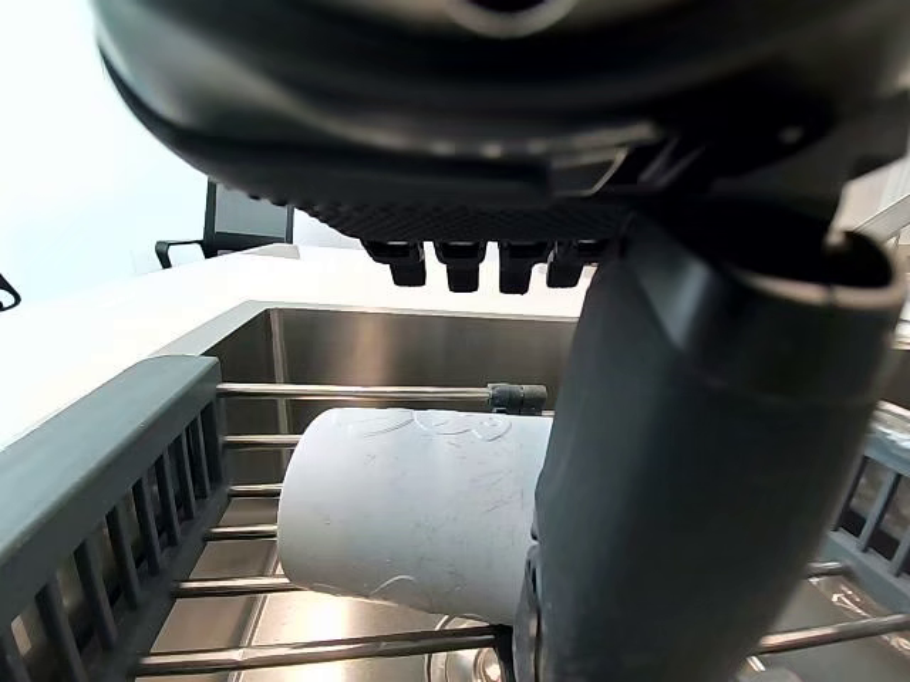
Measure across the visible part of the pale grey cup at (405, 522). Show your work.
Real size ≈ 5.9 cm
Edge pixels: (392, 603), (423, 411)
Size in the image = √((423 - 392)² + (603 - 411)²) = 194 px
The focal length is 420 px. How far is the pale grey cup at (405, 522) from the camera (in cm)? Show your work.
Distance = focal length × real size / size in the image = 420 × 5.9 / 194 = 12.8 cm
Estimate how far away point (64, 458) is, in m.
0.114
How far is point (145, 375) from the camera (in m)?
0.154
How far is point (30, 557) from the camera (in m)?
0.092
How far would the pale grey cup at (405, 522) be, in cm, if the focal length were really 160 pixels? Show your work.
Distance = focal length × real size / size in the image = 160 × 5.9 / 194 = 4.9 cm
